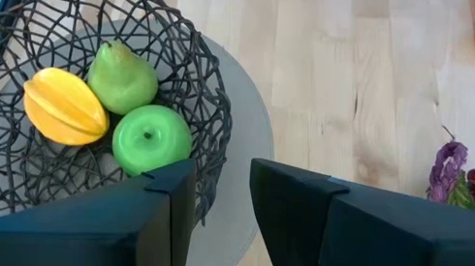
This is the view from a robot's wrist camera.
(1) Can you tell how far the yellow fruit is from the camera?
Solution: approximately 34 cm
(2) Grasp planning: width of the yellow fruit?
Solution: approximately 10 cm
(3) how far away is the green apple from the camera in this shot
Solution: approximately 31 cm
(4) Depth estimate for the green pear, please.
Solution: approximately 33 cm
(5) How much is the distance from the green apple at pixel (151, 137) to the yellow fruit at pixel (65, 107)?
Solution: approximately 10 cm
